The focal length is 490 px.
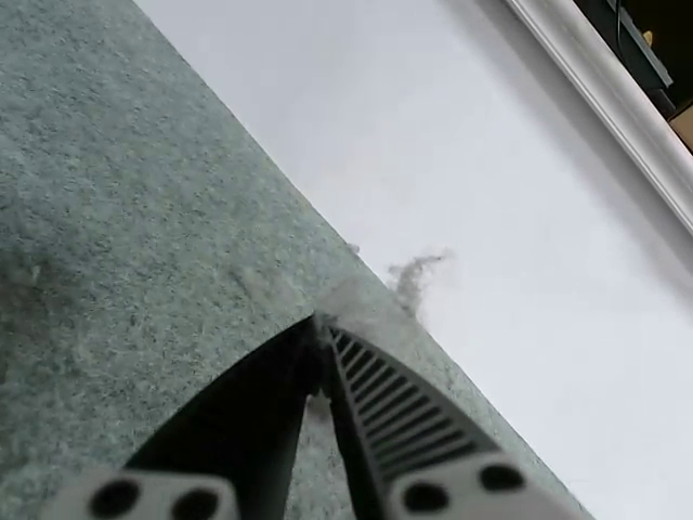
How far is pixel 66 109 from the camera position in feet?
0.913

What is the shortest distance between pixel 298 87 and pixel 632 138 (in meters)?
0.277

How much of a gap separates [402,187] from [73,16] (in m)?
0.280

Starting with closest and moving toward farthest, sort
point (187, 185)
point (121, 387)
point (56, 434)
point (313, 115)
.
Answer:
point (56, 434) → point (121, 387) → point (187, 185) → point (313, 115)

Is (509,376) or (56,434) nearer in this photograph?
(56,434)

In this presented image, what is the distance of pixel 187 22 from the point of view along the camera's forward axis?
1.423 feet

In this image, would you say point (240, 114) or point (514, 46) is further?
point (240, 114)

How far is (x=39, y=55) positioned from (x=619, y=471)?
0.597 meters

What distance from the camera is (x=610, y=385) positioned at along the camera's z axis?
0.459 m

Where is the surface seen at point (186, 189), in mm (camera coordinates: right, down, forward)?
(-103, -47, 317)

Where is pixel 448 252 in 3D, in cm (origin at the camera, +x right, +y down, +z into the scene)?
(9.6, -0.8, 45.2)

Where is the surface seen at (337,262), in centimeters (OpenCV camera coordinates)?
(-0.7, 0.1, 40.9)

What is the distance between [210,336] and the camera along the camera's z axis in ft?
0.849

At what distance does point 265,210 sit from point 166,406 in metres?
0.188

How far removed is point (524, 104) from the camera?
0.396 meters

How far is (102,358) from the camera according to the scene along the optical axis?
208 millimetres

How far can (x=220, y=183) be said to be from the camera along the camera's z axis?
0.349m

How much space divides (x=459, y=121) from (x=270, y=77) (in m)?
0.171

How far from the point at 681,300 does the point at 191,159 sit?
1.359 ft

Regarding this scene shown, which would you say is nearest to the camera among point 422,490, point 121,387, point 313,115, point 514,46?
point 422,490

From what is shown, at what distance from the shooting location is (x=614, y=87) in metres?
0.378

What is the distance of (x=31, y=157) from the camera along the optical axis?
24.1 cm

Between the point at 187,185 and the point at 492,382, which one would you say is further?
the point at 492,382
